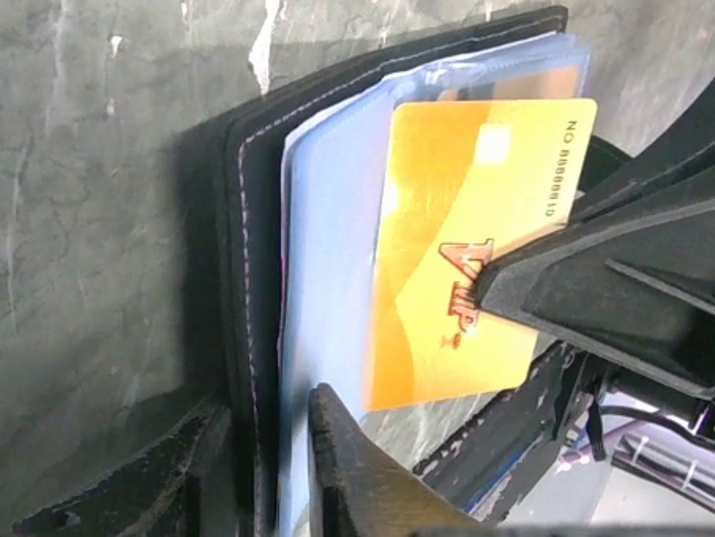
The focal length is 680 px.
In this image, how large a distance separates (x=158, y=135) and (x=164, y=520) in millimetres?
62

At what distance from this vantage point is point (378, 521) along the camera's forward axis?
0.247ft

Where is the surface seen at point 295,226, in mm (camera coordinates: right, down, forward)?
(-12, -8, 127)

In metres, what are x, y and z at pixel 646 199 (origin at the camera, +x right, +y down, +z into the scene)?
(0.075, -0.018, 0.187)

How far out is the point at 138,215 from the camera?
11.1cm

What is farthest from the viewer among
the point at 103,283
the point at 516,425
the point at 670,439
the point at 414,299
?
the point at 670,439

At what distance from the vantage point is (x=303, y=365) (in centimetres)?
14.4

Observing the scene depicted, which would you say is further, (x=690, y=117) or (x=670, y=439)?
(x=670, y=439)

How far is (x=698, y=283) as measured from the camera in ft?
0.65

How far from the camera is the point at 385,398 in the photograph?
0.626 feet

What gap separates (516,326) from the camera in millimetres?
197

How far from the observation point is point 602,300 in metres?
0.20

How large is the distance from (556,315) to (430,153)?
0.06 metres

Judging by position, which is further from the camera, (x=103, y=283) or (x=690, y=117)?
(x=690, y=117)

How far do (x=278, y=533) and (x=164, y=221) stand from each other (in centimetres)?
8.3

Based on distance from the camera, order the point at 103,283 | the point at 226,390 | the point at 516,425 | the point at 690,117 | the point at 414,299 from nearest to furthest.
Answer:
the point at 103,283 → the point at 226,390 → the point at 414,299 → the point at 690,117 → the point at 516,425

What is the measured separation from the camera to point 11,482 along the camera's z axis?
0.11 m

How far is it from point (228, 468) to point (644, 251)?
130 millimetres

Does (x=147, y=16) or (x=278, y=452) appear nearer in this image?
(x=147, y=16)

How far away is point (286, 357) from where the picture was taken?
13.7cm

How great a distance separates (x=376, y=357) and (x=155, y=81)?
10.1 centimetres

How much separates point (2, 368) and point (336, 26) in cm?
8.8

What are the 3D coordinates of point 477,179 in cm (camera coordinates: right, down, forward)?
(2.9, -2.1, 17.0)
